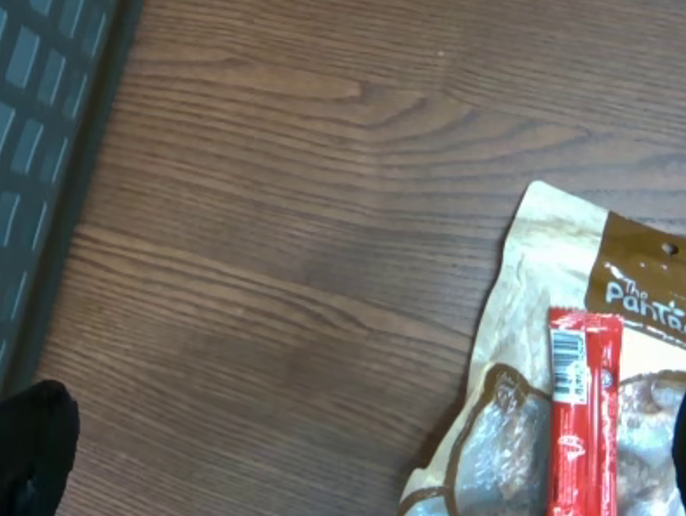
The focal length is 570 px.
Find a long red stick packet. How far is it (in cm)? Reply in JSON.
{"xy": [584, 332], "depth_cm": 26.4}
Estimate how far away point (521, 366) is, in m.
0.276
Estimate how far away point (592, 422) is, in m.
0.253
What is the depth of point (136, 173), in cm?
34.6
